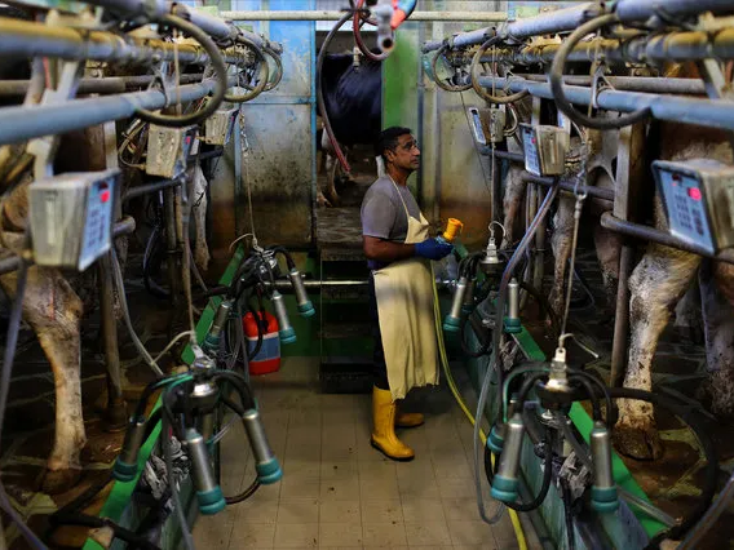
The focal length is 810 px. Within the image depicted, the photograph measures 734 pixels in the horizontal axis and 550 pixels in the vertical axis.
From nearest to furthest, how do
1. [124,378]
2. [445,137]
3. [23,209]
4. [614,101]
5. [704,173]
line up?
[704,173], [614,101], [23,209], [124,378], [445,137]

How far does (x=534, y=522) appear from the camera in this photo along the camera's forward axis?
466 centimetres

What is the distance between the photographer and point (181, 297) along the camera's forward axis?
5.92 metres

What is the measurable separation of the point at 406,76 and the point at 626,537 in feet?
17.2

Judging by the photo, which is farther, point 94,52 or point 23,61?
point 23,61

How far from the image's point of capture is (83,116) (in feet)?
6.52

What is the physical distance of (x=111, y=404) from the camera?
413 cm

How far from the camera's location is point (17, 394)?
4792mm

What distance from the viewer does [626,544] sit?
11.2 feet

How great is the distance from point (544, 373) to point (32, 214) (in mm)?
1560

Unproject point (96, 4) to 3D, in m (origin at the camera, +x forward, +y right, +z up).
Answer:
(1.92, -0.65, 0.65)

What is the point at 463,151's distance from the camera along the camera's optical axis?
7.77 metres

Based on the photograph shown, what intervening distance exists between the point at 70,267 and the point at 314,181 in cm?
592

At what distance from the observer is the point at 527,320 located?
5.89 meters

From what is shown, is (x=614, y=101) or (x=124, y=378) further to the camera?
(x=124, y=378)

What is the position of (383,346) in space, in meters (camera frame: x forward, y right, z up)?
(5.45, 0.11, -0.48)

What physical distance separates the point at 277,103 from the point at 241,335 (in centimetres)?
333

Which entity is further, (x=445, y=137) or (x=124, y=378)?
(x=445, y=137)

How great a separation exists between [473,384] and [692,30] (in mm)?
4824

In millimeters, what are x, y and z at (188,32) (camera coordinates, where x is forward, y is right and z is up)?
(2480, -551, 745)

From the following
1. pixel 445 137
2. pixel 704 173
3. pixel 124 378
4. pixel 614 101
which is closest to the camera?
pixel 704 173

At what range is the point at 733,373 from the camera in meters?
4.36

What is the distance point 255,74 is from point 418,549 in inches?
133
